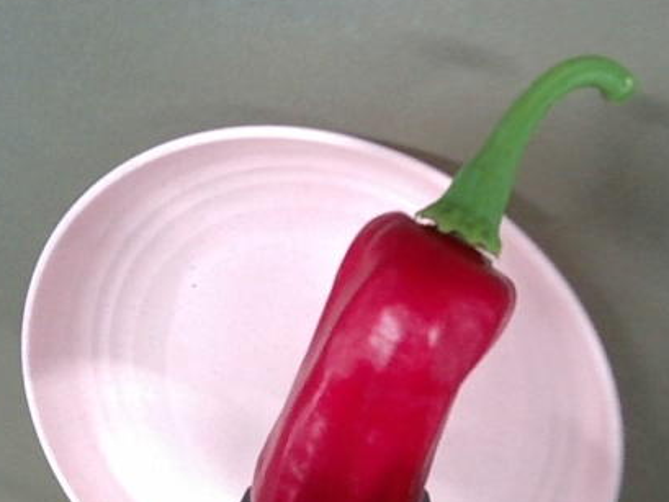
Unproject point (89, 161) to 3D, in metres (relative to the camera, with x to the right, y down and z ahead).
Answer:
(-0.082, -0.030, 0.221)

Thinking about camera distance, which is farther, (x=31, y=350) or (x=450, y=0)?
(x=31, y=350)

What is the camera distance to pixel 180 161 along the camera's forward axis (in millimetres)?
186

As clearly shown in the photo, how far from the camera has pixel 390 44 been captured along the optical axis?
0.601 feet

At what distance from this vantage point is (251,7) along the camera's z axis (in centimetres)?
19.2

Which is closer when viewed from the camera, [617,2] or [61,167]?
[617,2]

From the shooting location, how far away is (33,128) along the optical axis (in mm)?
224

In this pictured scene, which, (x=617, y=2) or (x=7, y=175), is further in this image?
(x=7, y=175)

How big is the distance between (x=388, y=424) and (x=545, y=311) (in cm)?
8.7

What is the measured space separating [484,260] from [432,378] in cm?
2.3

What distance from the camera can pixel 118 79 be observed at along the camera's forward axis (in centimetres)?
21.0

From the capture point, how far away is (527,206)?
0.185 meters

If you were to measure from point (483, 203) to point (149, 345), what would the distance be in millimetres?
153

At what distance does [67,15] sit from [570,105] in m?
0.154

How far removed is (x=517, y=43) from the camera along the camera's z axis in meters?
0.174

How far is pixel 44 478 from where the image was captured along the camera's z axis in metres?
0.276

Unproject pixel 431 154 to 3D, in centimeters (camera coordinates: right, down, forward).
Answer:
(2.9, -2.8, 18.8)

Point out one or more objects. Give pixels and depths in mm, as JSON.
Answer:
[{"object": "pink plate", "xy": [161, 336], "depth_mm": 226}, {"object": "chili pepper", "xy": [380, 419], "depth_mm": 104}]
